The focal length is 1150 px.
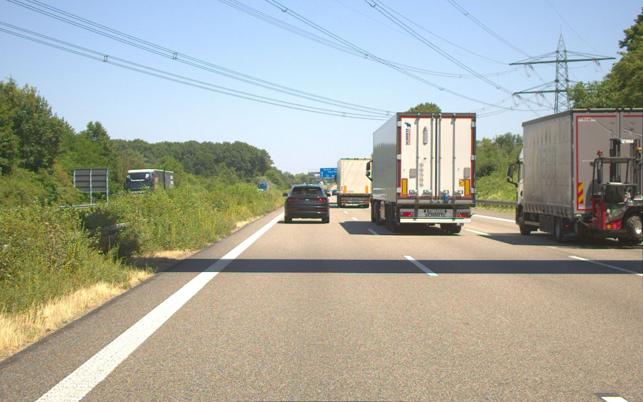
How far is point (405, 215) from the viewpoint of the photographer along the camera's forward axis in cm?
3872

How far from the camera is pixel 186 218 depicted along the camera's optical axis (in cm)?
2838

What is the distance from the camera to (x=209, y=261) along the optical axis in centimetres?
2382

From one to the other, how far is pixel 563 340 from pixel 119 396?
5.04 metres

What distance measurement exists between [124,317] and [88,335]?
168 cm

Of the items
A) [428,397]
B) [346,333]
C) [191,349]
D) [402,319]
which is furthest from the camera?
[402,319]

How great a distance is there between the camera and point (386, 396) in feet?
28.0

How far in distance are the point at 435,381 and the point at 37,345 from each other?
4150 millimetres

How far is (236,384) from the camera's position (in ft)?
29.6

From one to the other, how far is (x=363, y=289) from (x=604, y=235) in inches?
562

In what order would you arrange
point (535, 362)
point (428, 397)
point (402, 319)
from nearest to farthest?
1. point (428, 397)
2. point (535, 362)
3. point (402, 319)

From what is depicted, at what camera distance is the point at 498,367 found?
32.8 feet

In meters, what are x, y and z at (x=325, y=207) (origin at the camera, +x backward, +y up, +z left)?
(-48.64, -0.44, -0.24)

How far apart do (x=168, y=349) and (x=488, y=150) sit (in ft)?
86.1

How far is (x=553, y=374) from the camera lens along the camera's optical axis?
962 cm

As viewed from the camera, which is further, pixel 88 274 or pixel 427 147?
pixel 427 147

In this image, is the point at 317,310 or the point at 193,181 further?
the point at 193,181

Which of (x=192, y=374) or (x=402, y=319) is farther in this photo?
(x=402, y=319)

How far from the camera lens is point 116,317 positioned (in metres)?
13.6

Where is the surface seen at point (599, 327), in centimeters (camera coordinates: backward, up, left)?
(-1297, -146, -316)

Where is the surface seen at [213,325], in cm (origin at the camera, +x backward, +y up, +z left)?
(-1275, -142, 118)

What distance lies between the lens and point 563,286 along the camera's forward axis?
1836cm

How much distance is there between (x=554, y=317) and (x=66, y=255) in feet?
24.6
